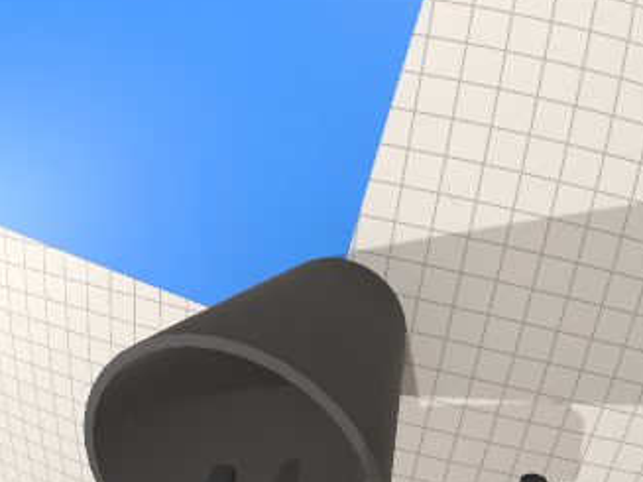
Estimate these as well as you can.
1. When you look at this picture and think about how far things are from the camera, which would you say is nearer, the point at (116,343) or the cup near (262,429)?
the cup near (262,429)
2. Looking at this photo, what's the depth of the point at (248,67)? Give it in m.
0.223 m
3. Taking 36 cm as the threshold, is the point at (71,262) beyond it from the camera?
no
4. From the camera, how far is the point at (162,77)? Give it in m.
0.234 m
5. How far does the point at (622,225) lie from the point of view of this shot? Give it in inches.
7.8 in
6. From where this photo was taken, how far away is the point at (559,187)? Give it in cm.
20.1 cm
